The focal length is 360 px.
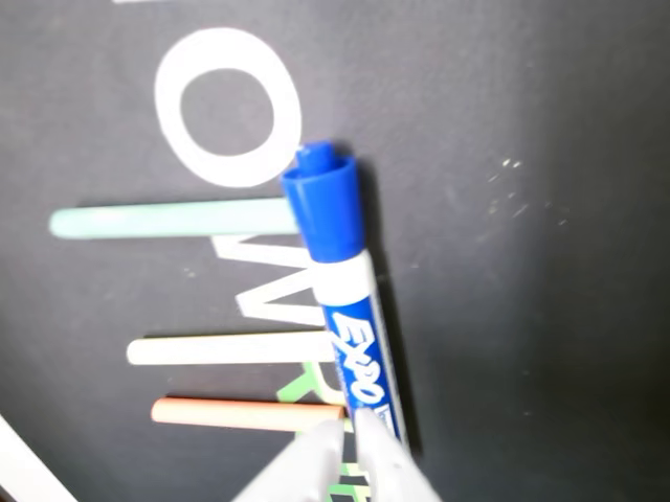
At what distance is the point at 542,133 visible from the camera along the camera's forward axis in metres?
0.082

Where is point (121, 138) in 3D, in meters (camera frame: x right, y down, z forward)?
(-0.060, -0.033, 0.103)

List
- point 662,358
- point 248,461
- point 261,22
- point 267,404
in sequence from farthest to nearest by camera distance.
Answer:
point 248,461, point 267,404, point 662,358, point 261,22

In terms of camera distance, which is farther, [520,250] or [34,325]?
[34,325]

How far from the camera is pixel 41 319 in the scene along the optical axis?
149 mm

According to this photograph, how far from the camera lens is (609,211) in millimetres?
87

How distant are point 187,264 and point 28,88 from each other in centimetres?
6.6

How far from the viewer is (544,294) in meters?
0.101

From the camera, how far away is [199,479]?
18.5 centimetres

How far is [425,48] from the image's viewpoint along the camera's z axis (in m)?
0.079

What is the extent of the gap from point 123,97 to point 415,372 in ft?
0.394

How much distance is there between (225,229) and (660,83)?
0.105 m

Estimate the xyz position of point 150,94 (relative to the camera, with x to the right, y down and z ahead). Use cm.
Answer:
(-4.8, -4.2, 9.5)

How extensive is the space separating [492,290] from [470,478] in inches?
3.47

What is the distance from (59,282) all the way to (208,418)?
0.077m

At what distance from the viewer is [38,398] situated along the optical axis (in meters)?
0.179

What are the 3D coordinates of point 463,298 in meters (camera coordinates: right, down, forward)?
(0.038, 0.012, 0.106)

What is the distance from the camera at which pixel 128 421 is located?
172mm

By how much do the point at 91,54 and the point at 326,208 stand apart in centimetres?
7.4

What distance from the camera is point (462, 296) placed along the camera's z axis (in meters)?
0.106

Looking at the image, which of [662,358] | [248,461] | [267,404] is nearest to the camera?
[662,358]

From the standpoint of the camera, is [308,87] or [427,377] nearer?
[308,87]

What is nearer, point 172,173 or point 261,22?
point 261,22
